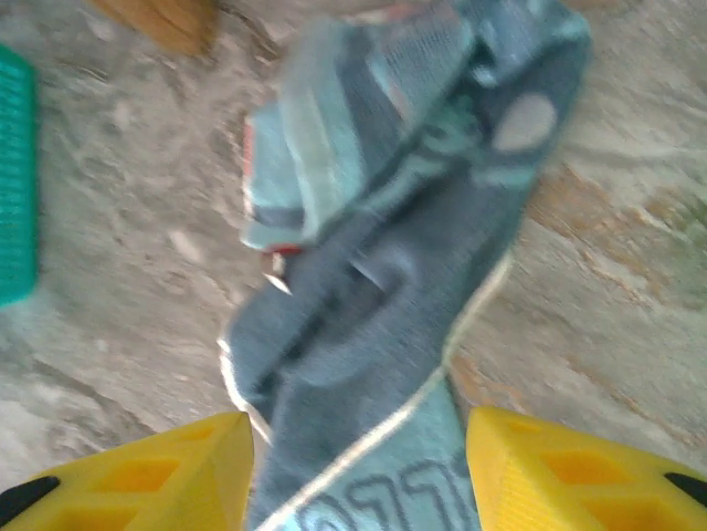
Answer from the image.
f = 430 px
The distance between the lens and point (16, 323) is 369 mm.
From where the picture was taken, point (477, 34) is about 185 mm away.
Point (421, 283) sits 189 mm from the camera.
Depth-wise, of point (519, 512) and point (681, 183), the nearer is point (519, 512).
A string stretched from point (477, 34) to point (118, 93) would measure 258 mm.
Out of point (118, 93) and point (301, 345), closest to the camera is point (301, 345).
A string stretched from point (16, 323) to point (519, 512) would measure 440 mm.
